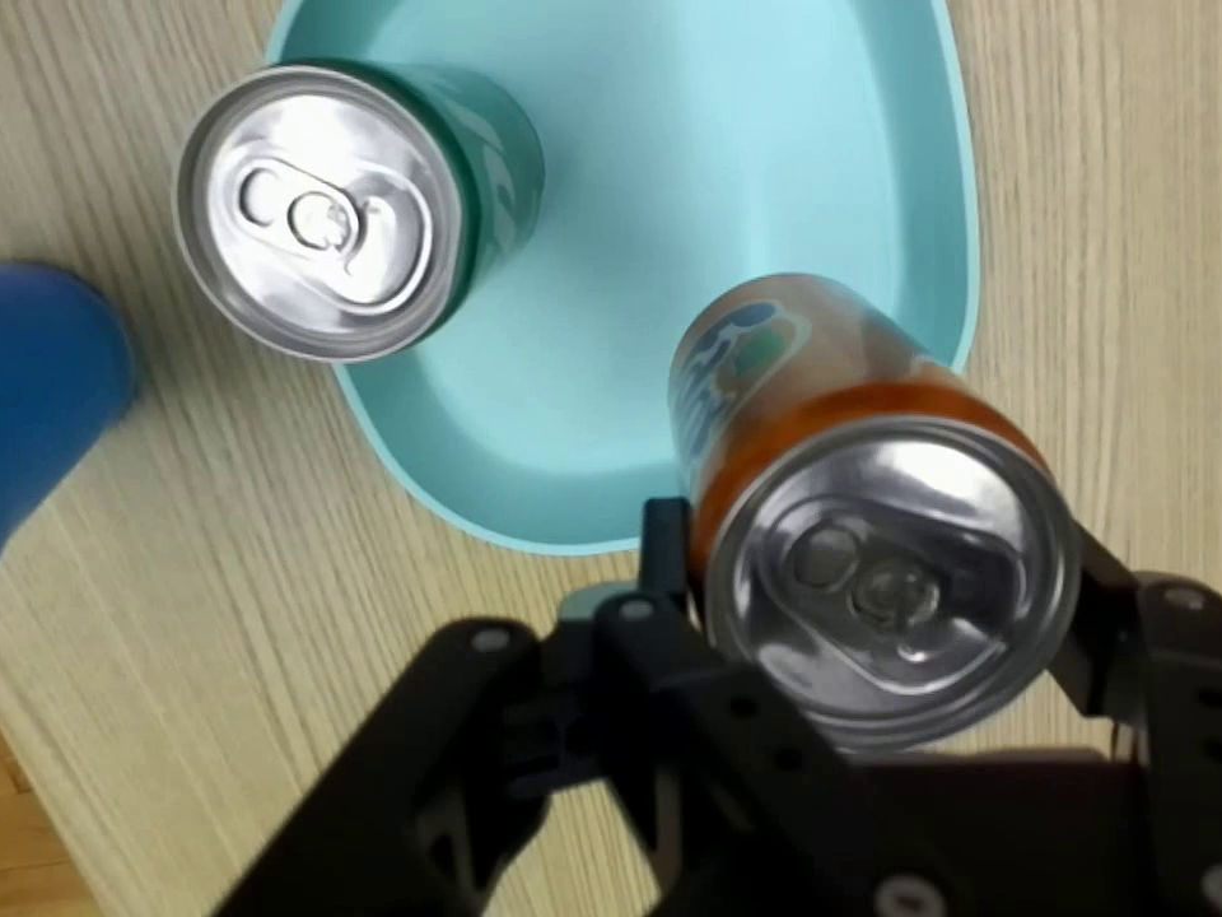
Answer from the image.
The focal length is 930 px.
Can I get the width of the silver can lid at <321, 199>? 5.2 centimeters
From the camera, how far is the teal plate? 27.5 centimeters
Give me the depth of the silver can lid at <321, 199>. 17.2 centimeters
